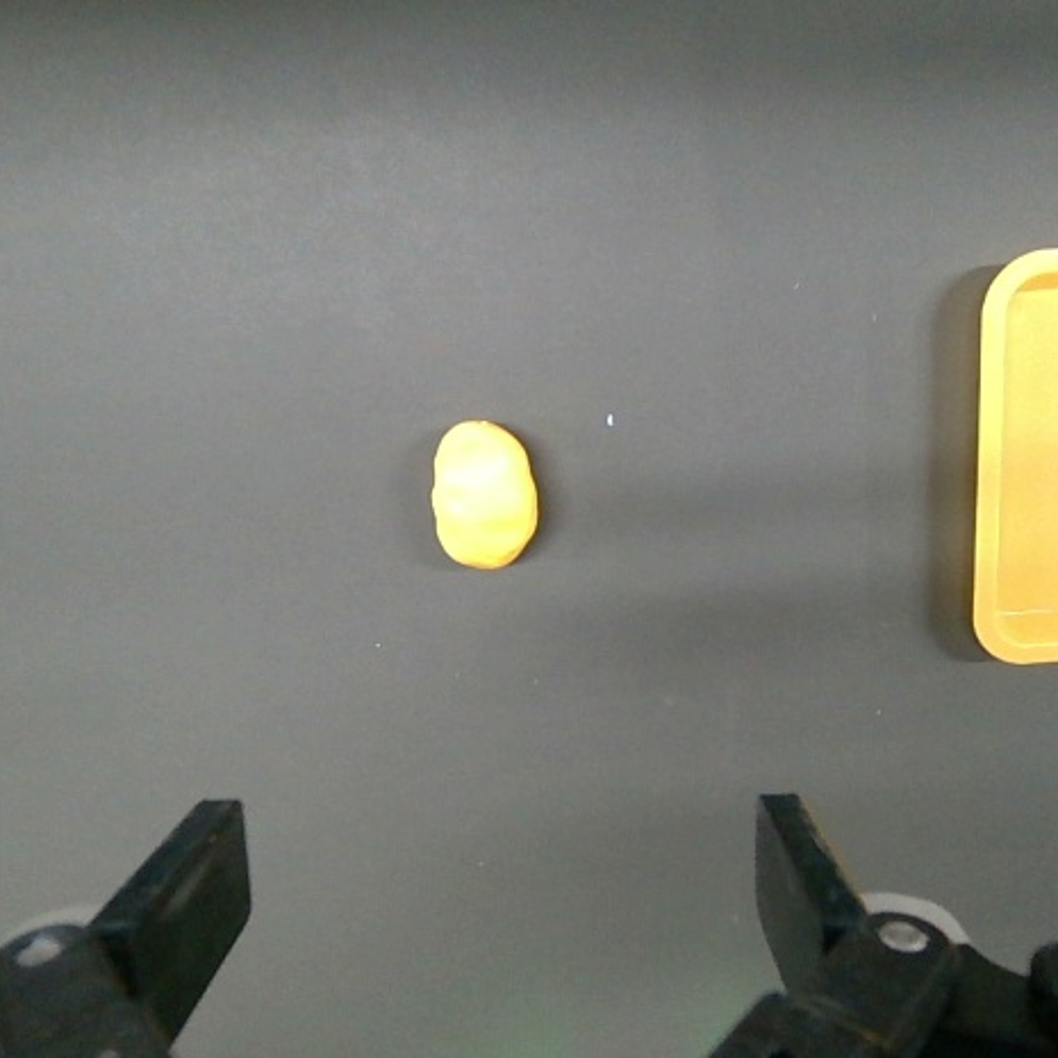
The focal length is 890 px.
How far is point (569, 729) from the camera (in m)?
0.616
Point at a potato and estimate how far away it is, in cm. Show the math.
Pixel: (488, 497)
Edges: (486, 422), (486, 569)
Size in pixels = 569 - 422 = 147 px
True size: about 9.2 cm
Distance = focal length * true size / size in pixels = 890 * 9.2 / 147 = 55.7 cm
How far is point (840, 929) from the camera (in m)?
0.113
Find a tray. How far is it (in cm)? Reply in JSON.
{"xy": [1009, 453], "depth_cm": 57.0}
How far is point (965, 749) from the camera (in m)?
0.622
